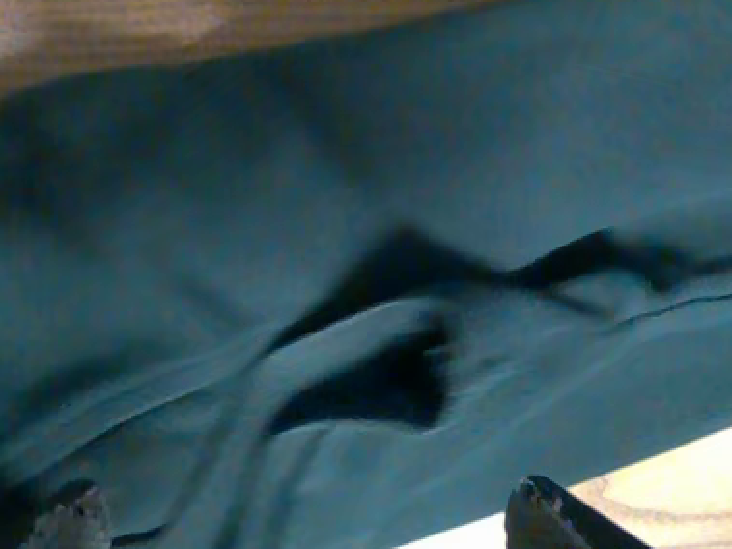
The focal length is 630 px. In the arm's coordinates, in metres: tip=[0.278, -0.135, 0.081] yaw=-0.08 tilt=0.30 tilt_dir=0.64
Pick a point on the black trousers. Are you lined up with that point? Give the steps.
Black trousers: at (325, 308)
Going straight down, the gripper lands at: (238, 335)
Error right in the picture: about 0.025 m
Error up in the picture: about 0.006 m
Picture right, in the arm's axes = (cos(yaw), sin(yaw)) = (cos(-0.08), sin(-0.08)) = (0.997, -0.080)
Picture up, in the arm's axes = (-sin(yaw), cos(yaw)) = (0.080, 0.997)
Move = error right * picture right + error up * picture up = 0.025 * (0.997, -0.080) + 0.006 * (0.080, 0.997) = (0.025, 0.004) m
Target = tip + move = (0.278, -0.135) + (0.025, 0.004) = (0.303, -0.131) m
Length of the move = sqrt(0.025^2 + 0.004^2) = 0.025 m
Lined up (within 0.02 m)? 0.025 >= 0.02, so no
